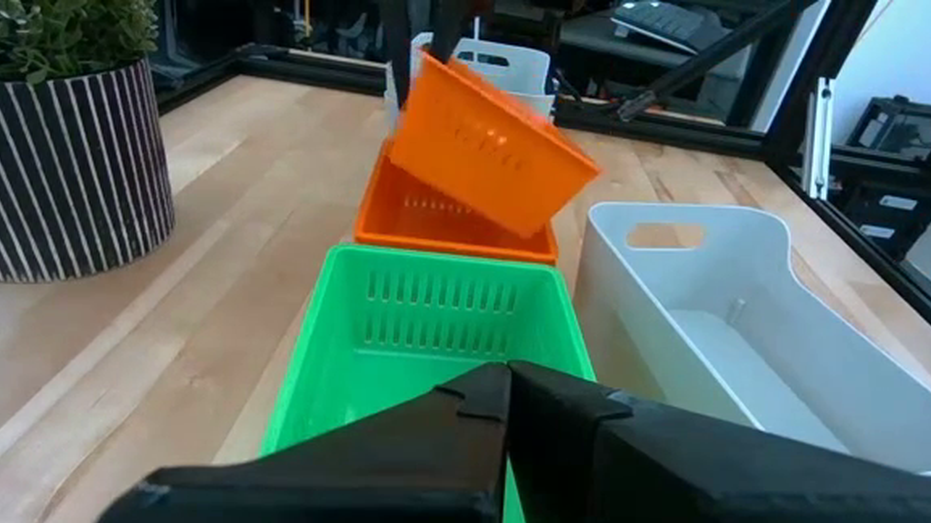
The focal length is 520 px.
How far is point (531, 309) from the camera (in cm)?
28.2
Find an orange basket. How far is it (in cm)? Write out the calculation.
Pixel: (488, 154)
Edge pixels: (407, 100), (568, 201)
Size in the image = sqrt((568 - 407)**2 + (201 - 100)**2) = 190 px
Physical size ~ 12.0 cm
Depth = focal length * physical size / size in the image = 520 * 12.0 / 190 = 32.8 cm
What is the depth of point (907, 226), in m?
0.684
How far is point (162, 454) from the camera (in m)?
0.236
